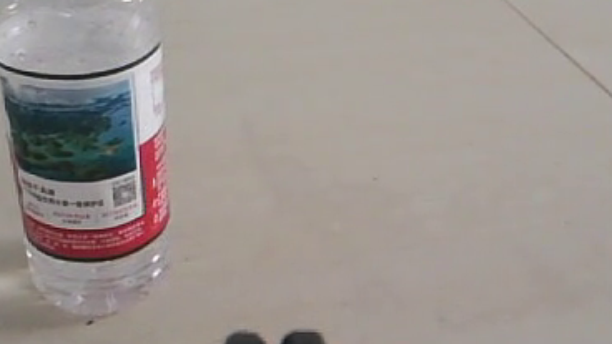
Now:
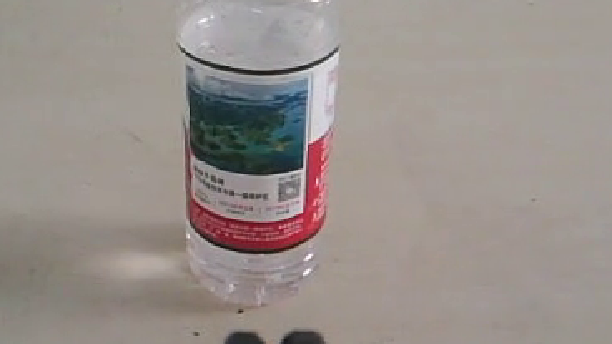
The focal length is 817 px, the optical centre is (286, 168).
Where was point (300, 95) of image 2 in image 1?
[123, 97]
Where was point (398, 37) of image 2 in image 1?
[239, 31]
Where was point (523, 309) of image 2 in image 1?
[369, 285]
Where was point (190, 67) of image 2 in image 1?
[4, 77]
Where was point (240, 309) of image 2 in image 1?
[90, 320]
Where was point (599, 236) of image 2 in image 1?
[436, 207]
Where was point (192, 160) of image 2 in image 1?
[19, 173]
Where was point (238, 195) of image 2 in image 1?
[72, 204]
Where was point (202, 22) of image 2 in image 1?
[11, 30]
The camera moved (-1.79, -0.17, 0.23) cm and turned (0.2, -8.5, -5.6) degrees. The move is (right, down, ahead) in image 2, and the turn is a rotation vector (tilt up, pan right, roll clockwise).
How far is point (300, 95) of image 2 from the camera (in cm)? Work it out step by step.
In image 1: (123, 97)
Lens distortion: small
Without the rotation = (123, 97) rotated by (-0.2, 8.5, 5.6) degrees = (254, 92)
Shift in x = 254 − 300 = -46 px
Pixels from centre = 254 − 286 = -32 px
Depth = (focal length × move right − pixels from centre × move ahead) / shift = (817 × (-1.79) − (-32) × 0.23) / (-46) = (-1462.43 − (-7.36)) / (-46) = -1455.07 / (-46) = 31.6 cm
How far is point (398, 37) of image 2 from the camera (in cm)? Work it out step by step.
In image 1: (239, 31)
Lens distortion: small
Without the rotation = (239, 31) rotated by (-0.2, 8.5, 5.6) degrees = (374, 35)
Shift in x = 374 − 398 = -24 px
Pixels from centre = 374 − 286 = 88 px
Depth = (focal length × move right − pixels from centre × move ahead) / shift = (817 × (-1.79) − 88 × 0.23) / (-24) = (-1462.43 − 20.24) / (-24) = -1482.67 / (-24) = 61.8 cm
